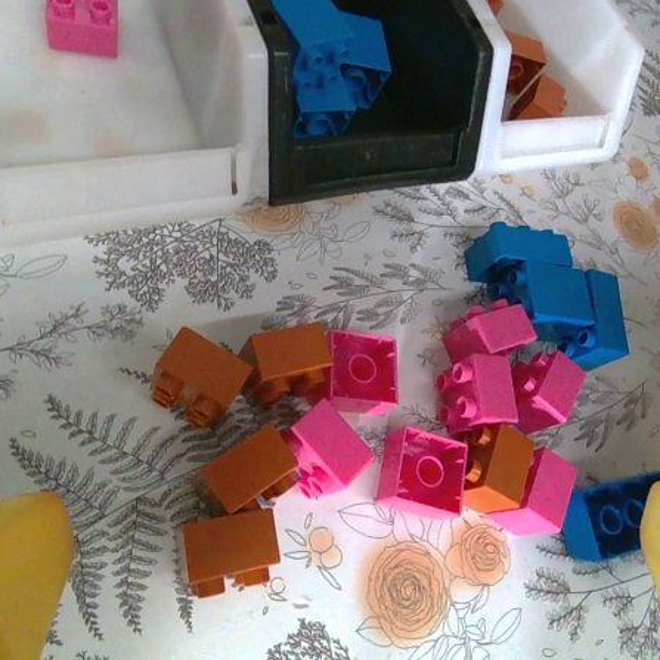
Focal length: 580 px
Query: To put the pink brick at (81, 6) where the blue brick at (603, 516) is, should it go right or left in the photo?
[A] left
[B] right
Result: [B] right
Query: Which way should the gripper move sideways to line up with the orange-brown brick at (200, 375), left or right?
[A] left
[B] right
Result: [A] left
